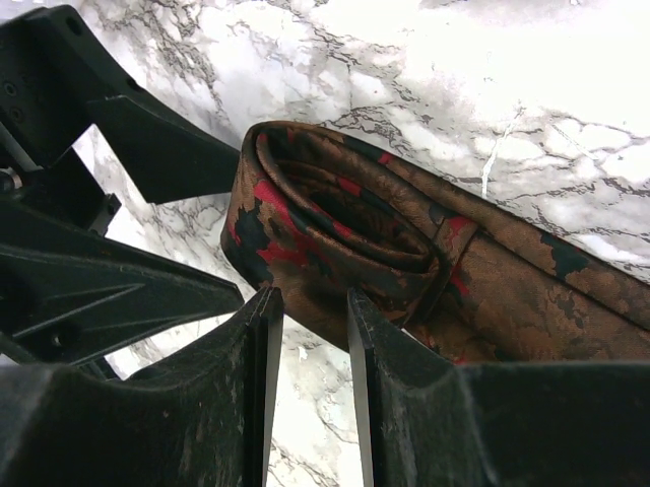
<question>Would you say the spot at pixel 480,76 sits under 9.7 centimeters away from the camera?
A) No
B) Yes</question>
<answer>A</answer>
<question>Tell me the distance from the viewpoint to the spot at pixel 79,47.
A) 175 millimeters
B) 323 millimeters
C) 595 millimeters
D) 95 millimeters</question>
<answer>A</answer>
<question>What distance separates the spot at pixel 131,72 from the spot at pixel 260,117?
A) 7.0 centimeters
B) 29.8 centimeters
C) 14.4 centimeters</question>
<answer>C</answer>
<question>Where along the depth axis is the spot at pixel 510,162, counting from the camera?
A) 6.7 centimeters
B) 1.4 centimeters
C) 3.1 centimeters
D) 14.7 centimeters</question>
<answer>D</answer>
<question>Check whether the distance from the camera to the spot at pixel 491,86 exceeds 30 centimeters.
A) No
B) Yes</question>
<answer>A</answer>
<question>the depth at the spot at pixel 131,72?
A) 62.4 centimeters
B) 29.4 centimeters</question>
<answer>B</answer>
